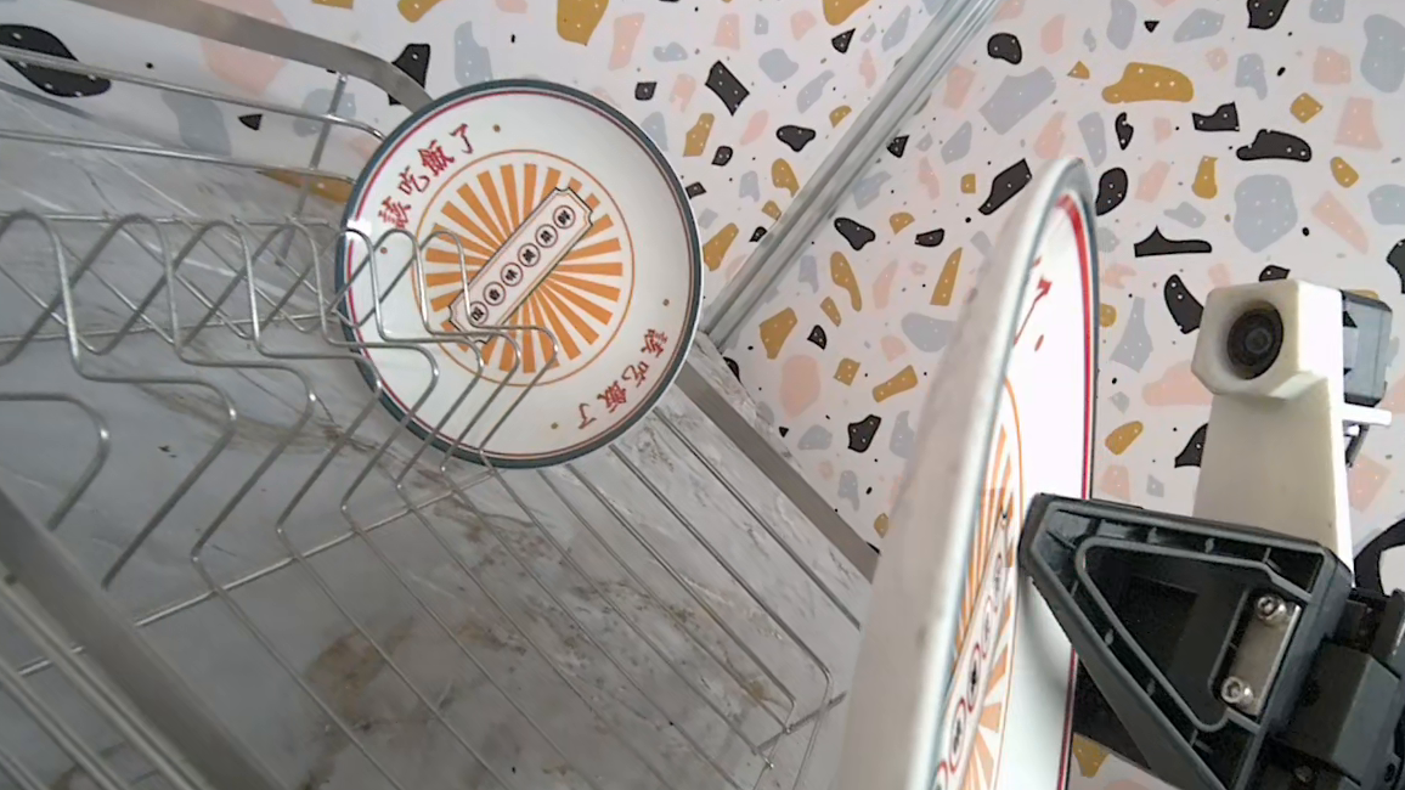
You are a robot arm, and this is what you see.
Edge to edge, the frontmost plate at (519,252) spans 17.5 centimetres.
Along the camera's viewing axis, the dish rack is 31.8 centimetres out.
